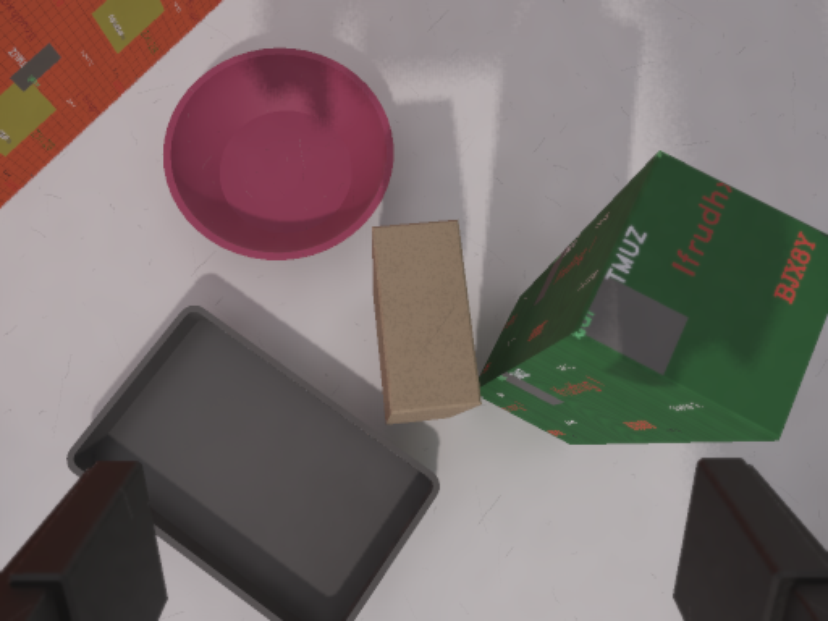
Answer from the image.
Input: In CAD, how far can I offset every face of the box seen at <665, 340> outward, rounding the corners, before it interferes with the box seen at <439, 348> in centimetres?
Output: 1.0
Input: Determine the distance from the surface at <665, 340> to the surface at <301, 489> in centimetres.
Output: 17.1
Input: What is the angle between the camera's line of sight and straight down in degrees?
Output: 12
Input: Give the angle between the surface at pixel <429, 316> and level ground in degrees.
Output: 0
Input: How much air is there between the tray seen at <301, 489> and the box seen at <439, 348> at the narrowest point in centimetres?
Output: 0.5
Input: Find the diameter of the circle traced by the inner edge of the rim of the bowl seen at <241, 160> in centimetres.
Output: 8.6
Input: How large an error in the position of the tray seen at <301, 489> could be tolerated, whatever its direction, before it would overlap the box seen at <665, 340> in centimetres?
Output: 3.6
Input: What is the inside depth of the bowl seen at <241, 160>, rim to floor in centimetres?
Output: 2.0
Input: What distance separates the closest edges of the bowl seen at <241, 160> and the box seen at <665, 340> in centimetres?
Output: 6.8
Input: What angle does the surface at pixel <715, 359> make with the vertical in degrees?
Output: 90
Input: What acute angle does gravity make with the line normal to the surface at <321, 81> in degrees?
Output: 55
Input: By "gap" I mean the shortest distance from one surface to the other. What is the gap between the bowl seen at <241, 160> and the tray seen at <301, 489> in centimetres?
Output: 2.4
